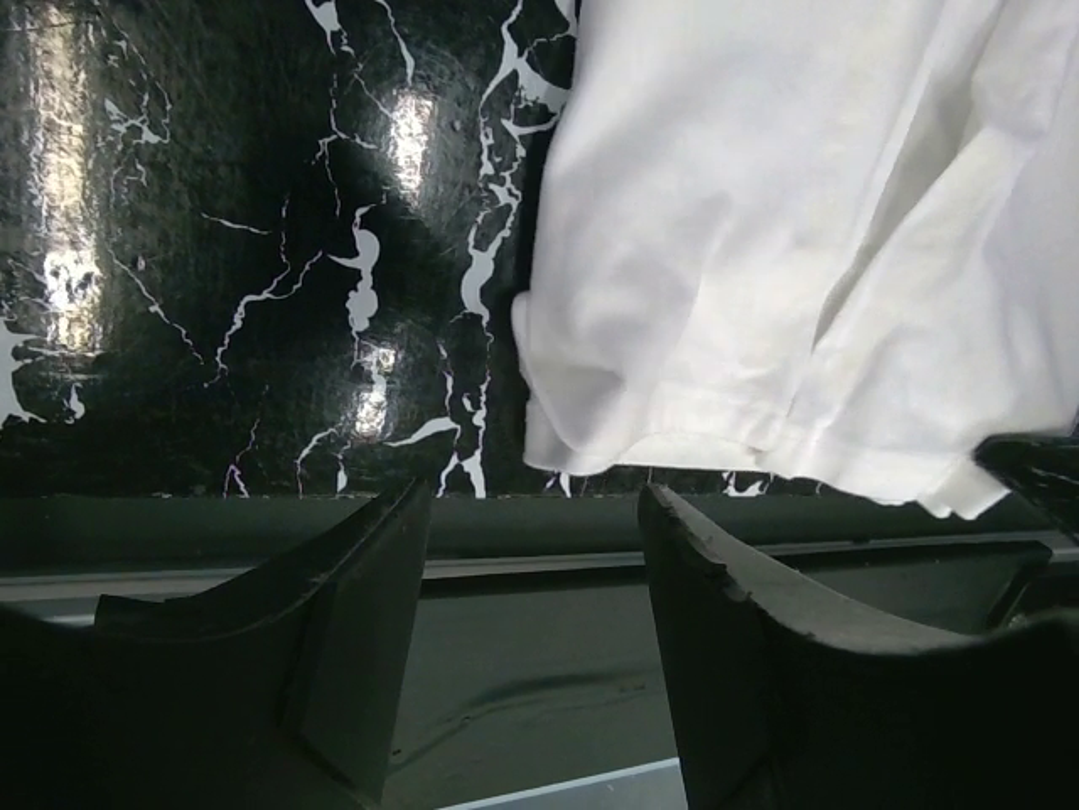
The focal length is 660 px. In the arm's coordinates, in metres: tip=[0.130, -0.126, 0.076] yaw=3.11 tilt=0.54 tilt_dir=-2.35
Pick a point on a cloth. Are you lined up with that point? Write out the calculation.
Cloth: at (806, 262)
Where the gripper would land: (452, 378)
Offset right in the picture ≈ 0.121 m
Offset up in the picture ≈ 0.031 m
Picture right, in the arm's axes = (cos(yaw), sin(yaw)) = (cos(3.11), sin(3.11)) = (-1.000, 0.032)
Picture up, in the arm's axes = (-sin(yaw), cos(yaw)) = (-0.032, -1.000)
Move = offset right * picture right + offset up * picture up = 0.121 * (-1.000, 0.032) + 0.031 * (-0.032, -1.000) = (-0.122, -0.027) m
Goal = tip + move = (0.130, -0.126) + (-0.122, -0.027) = (0.008, -0.153) m
Length of the move = sqrt((-0.122)^2 + (-0.027)^2) = 0.125 m
Lined up (within 0.02 m)? 0.125 >= 0.02, so no
